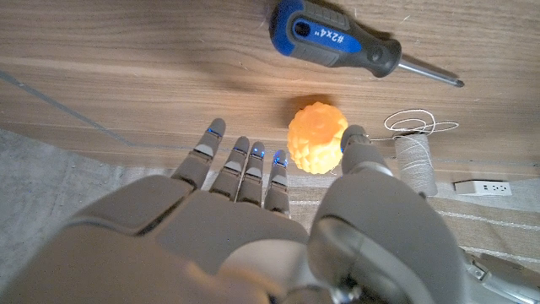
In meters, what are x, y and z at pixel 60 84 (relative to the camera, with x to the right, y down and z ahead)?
(-0.260, -0.085, 0.236)

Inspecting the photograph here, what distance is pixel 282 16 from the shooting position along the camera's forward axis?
0.430 ft

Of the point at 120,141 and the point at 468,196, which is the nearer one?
the point at 120,141

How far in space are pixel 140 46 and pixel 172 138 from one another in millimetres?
242

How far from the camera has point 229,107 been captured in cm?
27.6

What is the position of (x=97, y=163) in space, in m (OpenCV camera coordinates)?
(-0.548, 0.020, 0.605)

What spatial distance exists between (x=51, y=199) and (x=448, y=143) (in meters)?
0.929

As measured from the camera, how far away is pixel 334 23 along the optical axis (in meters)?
0.133

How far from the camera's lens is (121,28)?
16.3 cm

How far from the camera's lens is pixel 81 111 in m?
0.300

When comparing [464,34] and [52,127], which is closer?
[464,34]

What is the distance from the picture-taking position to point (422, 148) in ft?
1.038

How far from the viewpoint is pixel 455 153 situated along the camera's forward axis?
0.433 meters

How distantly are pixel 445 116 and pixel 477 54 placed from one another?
0.421 feet

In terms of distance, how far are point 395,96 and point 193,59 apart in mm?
243

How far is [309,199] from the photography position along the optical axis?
0.674 meters

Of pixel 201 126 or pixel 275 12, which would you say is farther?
pixel 201 126

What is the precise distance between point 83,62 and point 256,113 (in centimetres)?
20.2

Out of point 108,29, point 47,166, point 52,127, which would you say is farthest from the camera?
point 47,166

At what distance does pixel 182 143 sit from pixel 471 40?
453mm

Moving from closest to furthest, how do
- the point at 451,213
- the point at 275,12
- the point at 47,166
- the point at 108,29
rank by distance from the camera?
the point at 275,12, the point at 108,29, the point at 47,166, the point at 451,213

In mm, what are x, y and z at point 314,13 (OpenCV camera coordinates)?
(33, -91, 129)

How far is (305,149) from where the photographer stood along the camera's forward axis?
0.740 feet
